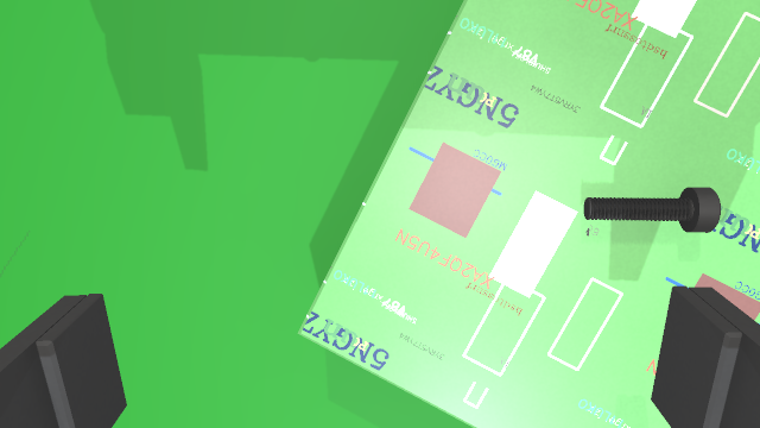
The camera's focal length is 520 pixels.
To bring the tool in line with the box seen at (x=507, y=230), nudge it right.
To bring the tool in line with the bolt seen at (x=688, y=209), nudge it right.
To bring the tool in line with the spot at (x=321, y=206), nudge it left.
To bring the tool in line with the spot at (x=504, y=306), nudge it right.
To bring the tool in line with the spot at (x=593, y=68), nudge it right.
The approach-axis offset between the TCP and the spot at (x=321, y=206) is 7 centimeters.
